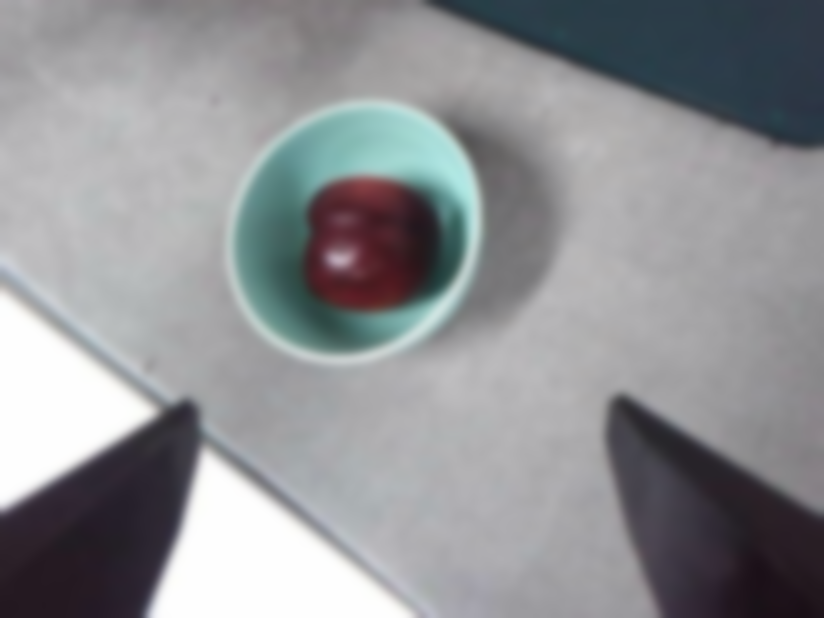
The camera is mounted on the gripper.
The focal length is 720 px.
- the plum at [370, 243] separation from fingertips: 19.2cm
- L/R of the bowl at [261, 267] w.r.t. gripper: left
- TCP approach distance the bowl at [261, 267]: 21.7cm
